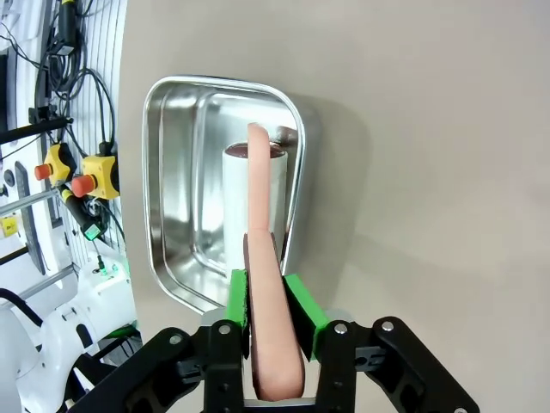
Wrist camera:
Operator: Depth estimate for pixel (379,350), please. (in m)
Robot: About 0.100 meters
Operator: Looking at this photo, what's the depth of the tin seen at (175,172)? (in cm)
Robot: About 25.5 centimeters
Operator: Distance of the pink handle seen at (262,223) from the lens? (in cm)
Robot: About 16.3 centimeters
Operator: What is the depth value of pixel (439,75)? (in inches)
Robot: About 6.4 inches
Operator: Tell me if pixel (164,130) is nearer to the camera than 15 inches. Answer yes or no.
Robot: Yes
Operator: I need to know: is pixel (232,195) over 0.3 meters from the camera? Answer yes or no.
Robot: No
